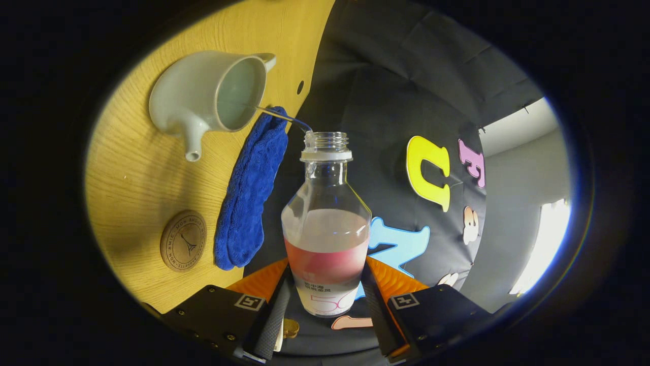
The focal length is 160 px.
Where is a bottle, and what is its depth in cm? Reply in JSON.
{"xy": [326, 212], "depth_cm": 8.6}
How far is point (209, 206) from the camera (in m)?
0.204
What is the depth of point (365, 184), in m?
0.547
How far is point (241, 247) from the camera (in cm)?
27.7
